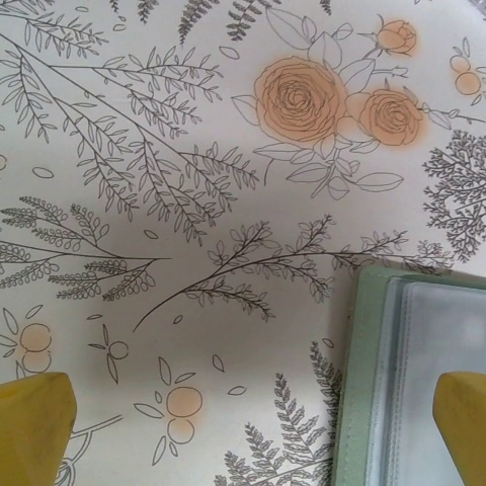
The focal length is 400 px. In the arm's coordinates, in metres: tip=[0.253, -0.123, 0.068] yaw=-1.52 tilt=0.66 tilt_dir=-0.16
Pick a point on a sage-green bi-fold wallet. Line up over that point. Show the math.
Sage-green bi-fold wallet: pixel (421, 326)
Going straight down, the gripper lands at: (244, 363)
Gap right in the image ~ 0.065 m
Gap up in the image ~ 0.013 m
Image right, in the arm's axes = (cos(yaw), sin(yaw)) = (cos(-1.52), sin(-1.52)) = (0.051, -0.999)
Image up, in the arm's axes = (-sin(yaw), cos(yaw)) = (0.999, 0.051)
Move = gap right * image right + gap up * image up = 0.065 * (0.051, -0.999) + 0.013 * (0.999, 0.051) = (0.016, -0.064) m
Target = tip + move = (0.253, -0.123) + (0.016, -0.064) = (0.269, -0.187) m
Length of the move = sqrt(0.016**2 + (-0.064)**2) = 0.066 m
Lined up already (within 0.02 m)? 0.066 >= 0.02, so no
